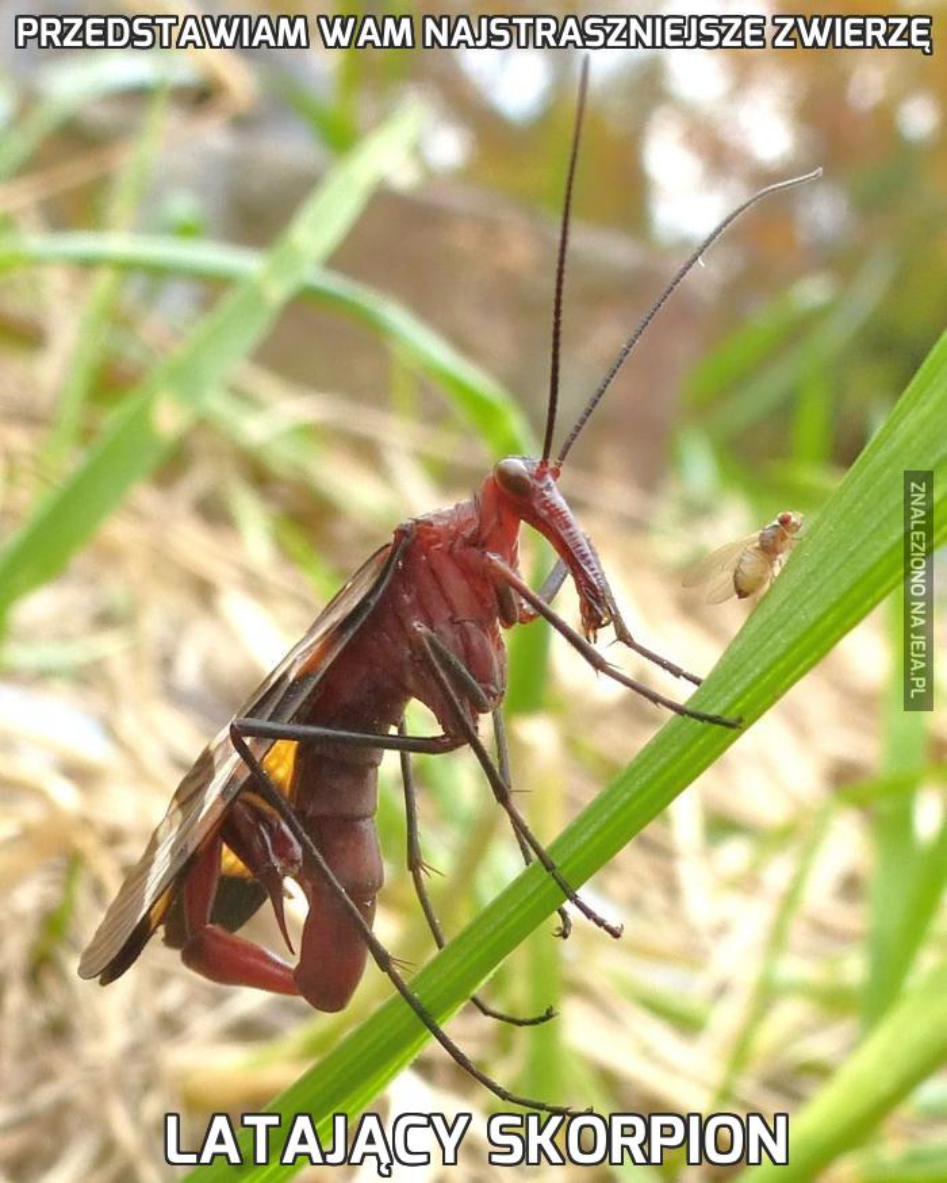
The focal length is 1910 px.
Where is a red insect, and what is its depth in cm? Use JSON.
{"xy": [355, 714], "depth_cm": 4.7}
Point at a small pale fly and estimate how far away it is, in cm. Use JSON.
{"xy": [747, 561], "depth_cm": 4.2}
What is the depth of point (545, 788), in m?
0.061
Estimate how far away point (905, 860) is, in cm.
6.1
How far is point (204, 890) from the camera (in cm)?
4.6
